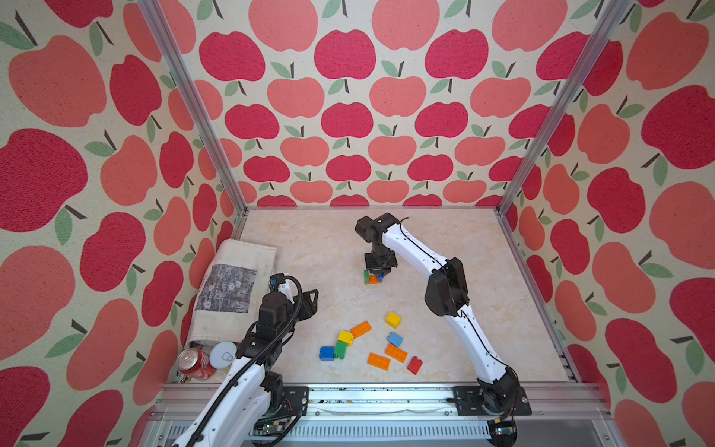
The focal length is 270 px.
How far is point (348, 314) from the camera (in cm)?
92.1
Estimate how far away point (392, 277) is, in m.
1.01
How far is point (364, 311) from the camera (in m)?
0.93
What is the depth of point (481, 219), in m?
1.20
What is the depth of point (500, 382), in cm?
65.1
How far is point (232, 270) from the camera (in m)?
0.95
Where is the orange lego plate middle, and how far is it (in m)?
(392, 351), 0.834 m
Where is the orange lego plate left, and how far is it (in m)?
(362, 329), 0.880 m
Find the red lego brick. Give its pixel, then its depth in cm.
(415, 365), 80.6 cm
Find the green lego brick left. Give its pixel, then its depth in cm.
(340, 347), 83.2 cm
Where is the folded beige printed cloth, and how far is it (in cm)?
(234, 281), 92.7 cm
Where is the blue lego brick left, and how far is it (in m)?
(326, 353), 0.814 m
